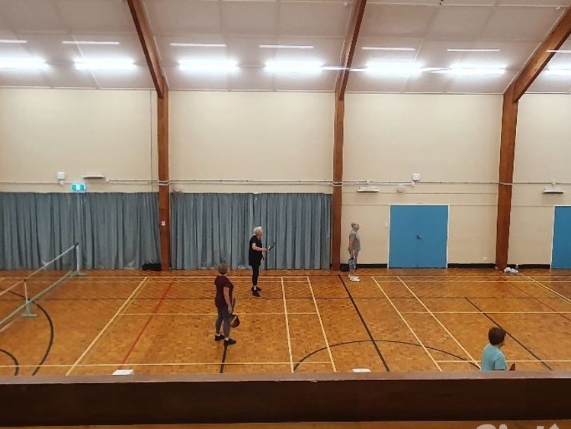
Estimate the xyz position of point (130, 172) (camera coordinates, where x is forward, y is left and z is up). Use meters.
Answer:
(14.44, 4.90, 1.36)

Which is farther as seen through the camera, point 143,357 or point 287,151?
point 287,151

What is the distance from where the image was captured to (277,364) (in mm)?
8222

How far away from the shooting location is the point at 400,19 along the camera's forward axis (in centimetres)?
1103

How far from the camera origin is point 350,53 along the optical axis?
11761mm

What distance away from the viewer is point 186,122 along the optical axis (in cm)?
1424

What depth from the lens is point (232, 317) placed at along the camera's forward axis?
9.08m

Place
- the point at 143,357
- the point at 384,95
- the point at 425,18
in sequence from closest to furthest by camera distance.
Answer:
the point at 143,357
the point at 425,18
the point at 384,95

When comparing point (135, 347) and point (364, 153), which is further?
point (364, 153)

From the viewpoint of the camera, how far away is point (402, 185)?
580 inches

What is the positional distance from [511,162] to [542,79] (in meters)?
2.68

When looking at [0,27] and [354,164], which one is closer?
[0,27]

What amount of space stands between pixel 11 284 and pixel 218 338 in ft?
24.6

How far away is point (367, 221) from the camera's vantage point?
14842 mm

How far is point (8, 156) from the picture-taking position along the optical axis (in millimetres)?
14252

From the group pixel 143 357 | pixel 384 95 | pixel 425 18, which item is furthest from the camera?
pixel 384 95

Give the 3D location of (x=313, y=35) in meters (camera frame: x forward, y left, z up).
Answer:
(11.65, -0.74, 4.70)

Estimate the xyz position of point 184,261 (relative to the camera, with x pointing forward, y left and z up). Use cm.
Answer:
(1477, 324, -147)

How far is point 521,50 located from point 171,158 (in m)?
10.8

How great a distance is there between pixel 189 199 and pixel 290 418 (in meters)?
13.7

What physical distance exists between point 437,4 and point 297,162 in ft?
20.3

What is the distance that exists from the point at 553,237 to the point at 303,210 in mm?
8325

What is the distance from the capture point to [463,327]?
1004 cm
